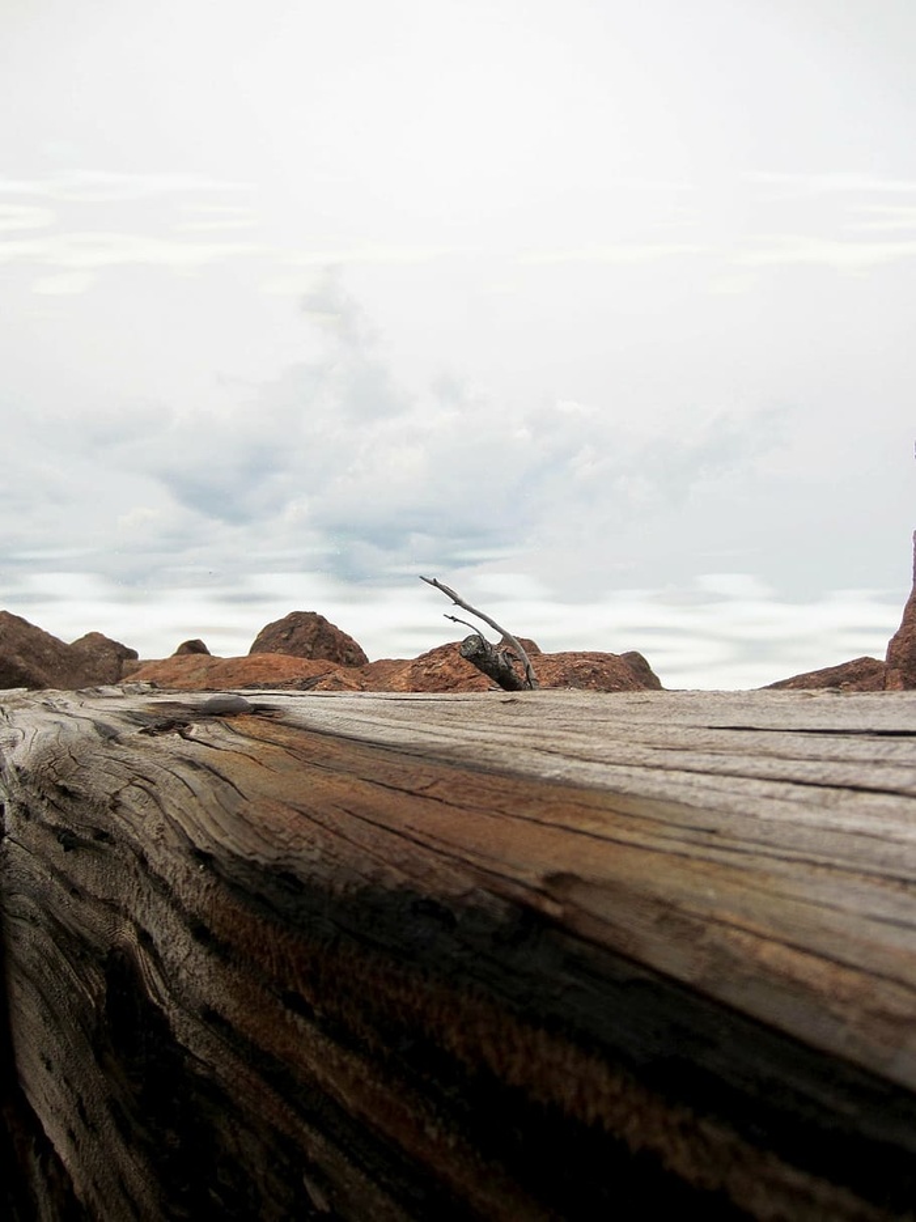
From the camera, how far is the grey driftwood branch?
346 centimetres.
What's the length of the vector from the bare twig near <492, 626> to the grey driftwood branch near <487, 650>?
60 centimetres.
Where along the depth axis is the bare twig near <492, 626>, counting from the camera?
406 centimetres.
How far apart are pixel <240, 1013> and pixel <499, 1027> in real space, point to point?
53 centimetres.
If I'm looking through this camera, how far away is pixel <691, 875>?
199 centimetres.
Pixel <240, 1013> or pixel <895, 942>: which one is nearer the camera?
Pixel <895, 942>.
Compute the depth of pixel <499, 1027> in camera coordinates.
201 centimetres.
